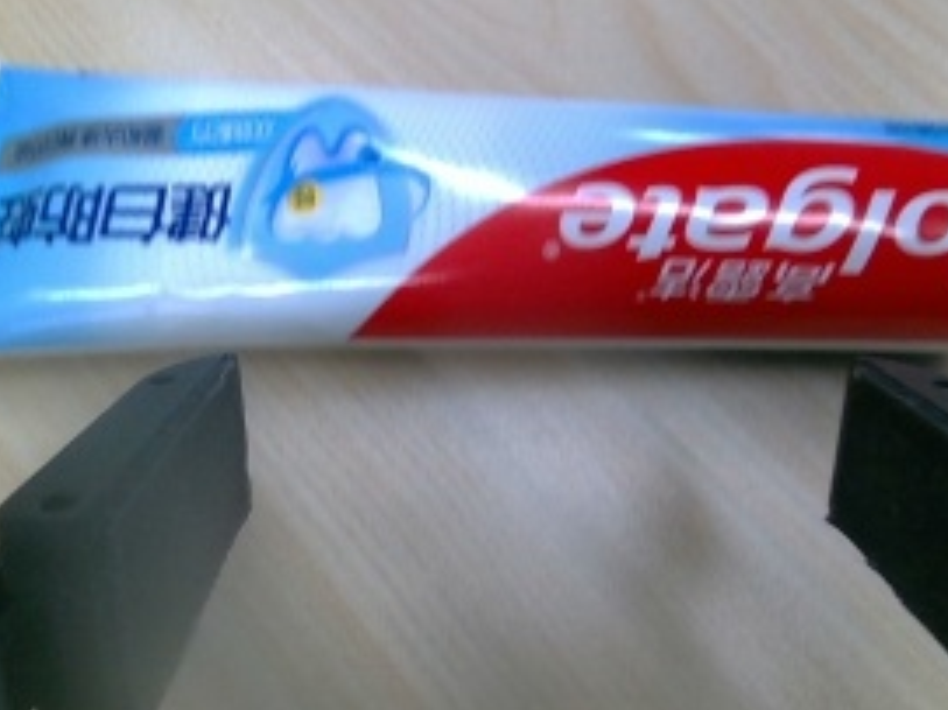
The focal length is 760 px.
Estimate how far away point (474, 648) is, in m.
0.125
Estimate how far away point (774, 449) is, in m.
0.137
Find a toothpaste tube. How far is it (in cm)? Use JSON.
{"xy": [141, 215], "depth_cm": 12.1}
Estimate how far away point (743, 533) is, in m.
0.132
